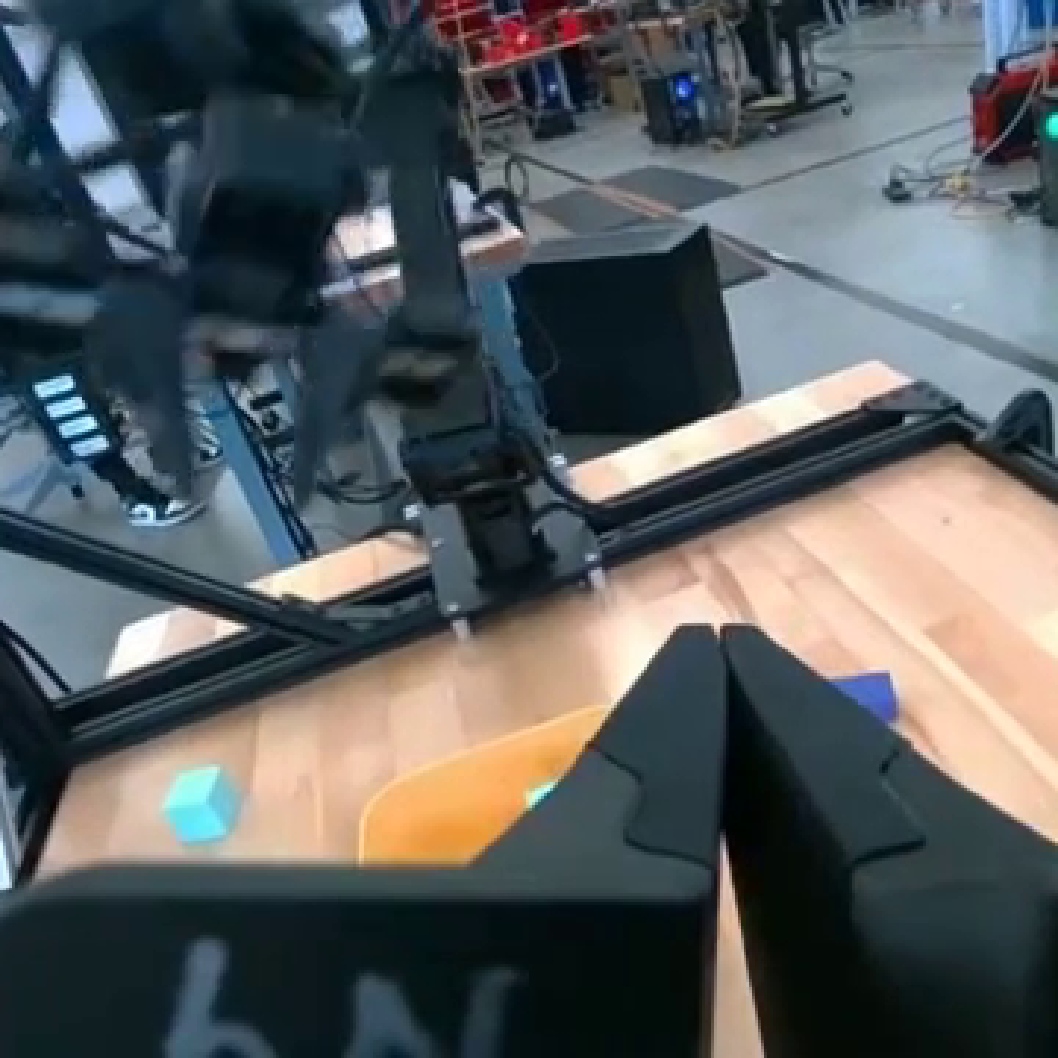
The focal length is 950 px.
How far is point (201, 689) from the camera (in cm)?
68.2
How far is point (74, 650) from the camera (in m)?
2.268
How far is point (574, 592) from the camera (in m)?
0.706
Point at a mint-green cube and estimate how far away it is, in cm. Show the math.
Position in the image: (201, 797)
Edges: (201, 768), (201, 841)
Span in the image = 841 - 768 = 73 px
Physical span ≈ 4.3 cm
Depth = focal length × physical span / span in the image = 950 × 4.3 / 73 = 56.0 cm
